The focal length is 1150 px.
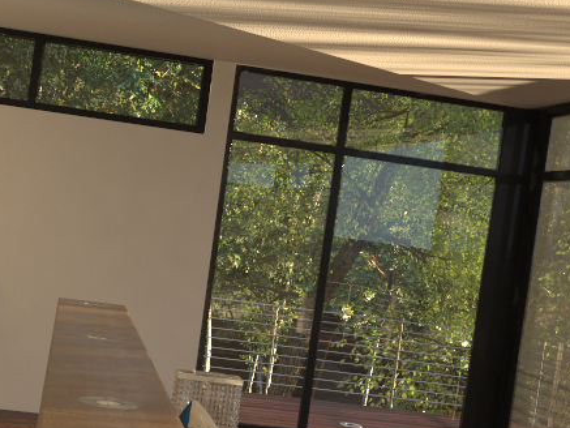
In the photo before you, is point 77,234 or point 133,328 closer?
point 133,328

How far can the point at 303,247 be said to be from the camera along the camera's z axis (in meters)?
7.94

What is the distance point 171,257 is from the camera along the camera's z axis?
7.66 metres

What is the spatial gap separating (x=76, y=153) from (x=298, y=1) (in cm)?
438

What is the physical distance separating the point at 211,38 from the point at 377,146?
3.33m

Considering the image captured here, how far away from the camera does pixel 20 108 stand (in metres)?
7.48

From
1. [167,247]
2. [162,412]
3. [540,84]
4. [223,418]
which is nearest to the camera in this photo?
[162,412]

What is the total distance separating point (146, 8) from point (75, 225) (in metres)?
4.15

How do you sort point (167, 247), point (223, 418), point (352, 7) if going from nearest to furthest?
point (352, 7) → point (223, 418) → point (167, 247)

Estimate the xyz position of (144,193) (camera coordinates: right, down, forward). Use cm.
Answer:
(-94, -13, 763)

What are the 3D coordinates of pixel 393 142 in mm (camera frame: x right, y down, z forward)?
(747, -489, 8045)

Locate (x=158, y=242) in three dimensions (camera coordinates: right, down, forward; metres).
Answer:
(-0.84, 0.19, 7.65)

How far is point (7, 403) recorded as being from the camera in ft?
24.5

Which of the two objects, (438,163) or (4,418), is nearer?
(4,418)

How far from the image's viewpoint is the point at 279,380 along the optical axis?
7.92 meters

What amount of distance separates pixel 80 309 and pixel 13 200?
2883mm

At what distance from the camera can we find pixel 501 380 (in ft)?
26.9

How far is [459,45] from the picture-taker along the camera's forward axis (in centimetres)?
452

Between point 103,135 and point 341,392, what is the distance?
2402 millimetres

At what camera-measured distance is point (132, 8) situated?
3.67 meters

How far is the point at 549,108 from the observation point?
26.1ft

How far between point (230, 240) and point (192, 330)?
67 centimetres

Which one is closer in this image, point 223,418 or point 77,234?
point 223,418
